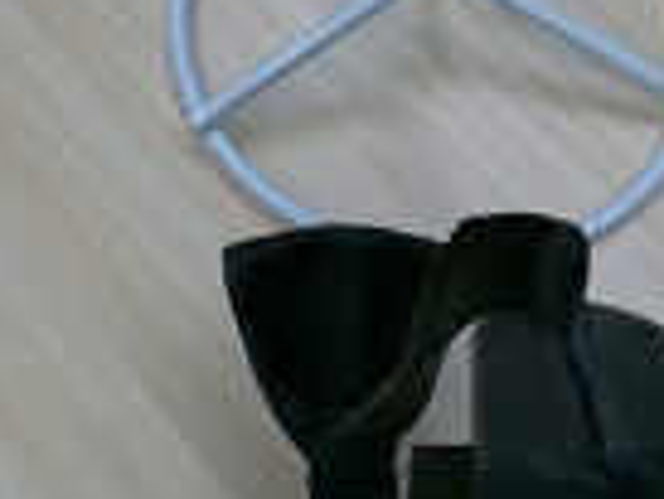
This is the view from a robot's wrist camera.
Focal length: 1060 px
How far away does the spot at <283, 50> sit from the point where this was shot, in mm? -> 257 millimetres, roughly.
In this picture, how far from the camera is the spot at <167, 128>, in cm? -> Its depth is about 26.4 centimetres.
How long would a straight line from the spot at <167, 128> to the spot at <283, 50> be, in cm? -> 3.4 centimetres
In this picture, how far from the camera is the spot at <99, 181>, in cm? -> The camera is 25.8 centimetres from the spot at <99, 181>.
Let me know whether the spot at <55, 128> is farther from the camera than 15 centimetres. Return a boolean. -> True
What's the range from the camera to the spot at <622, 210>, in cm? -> The spot at <622, 210> sits about 24.9 centimetres away.
